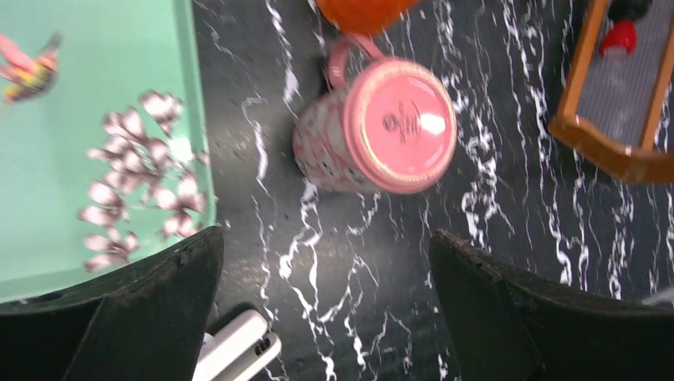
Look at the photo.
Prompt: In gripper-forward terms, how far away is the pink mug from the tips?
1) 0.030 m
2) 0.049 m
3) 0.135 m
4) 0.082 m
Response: 4

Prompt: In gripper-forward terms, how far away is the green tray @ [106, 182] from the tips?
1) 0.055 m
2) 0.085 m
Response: 2

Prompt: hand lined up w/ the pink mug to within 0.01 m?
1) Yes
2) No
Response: 2

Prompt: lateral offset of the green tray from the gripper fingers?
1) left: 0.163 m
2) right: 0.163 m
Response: 1

